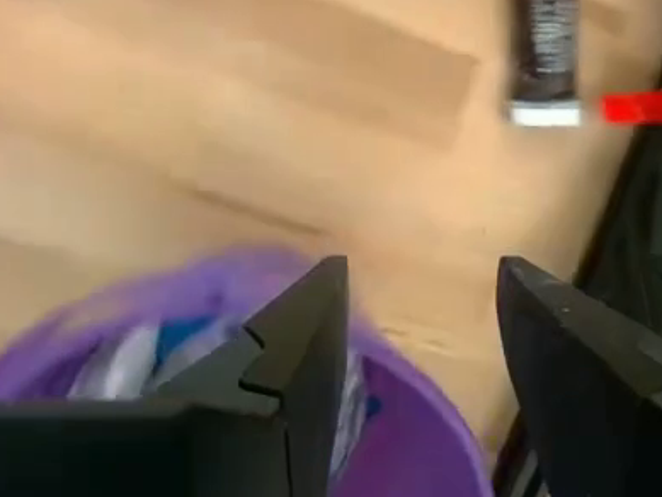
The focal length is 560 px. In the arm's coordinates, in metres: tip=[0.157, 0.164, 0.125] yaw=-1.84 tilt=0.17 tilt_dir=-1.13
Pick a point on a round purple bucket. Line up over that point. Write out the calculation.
Round purple bucket: at (416, 458)
Spot straight below the gripper: (368, 161)
Error right in the picture: about 0.009 m
Error up in the picture: about -0.097 m
Picture right, in the arm's axes = (cos(yaw), sin(yaw)) = (cos(-1.84), sin(-1.84)) = (-0.266, -0.964)
Picture up, in the arm's axes = (-sin(yaw), cos(yaw)) = (0.964, -0.266)
Move = error right * picture right + error up * picture up = 0.009 * (-0.266, -0.964) + (-0.097) * (0.964, -0.266) = (-0.096, 0.017) m
Target = tip + move = (0.157, 0.164) + (-0.096, 0.017) = (0.061, 0.181) m
Distance to move = sqrt((-0.096)^2 + 0.017^2) = 0.097 m
Lined up before the move (within 0.02 m)? 0.097 >= 0.02, so no
